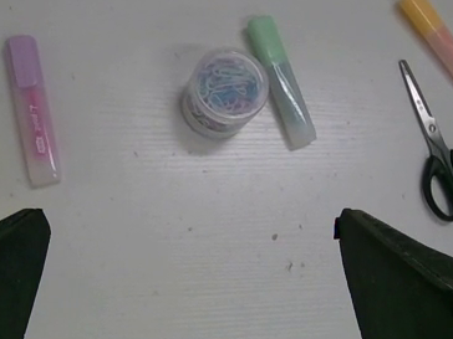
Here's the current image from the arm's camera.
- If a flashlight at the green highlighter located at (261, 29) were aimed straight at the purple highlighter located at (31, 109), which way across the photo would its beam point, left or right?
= left
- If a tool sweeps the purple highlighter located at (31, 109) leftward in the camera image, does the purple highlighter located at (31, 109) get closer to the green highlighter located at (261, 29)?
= no
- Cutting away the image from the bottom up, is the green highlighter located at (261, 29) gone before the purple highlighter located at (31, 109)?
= no
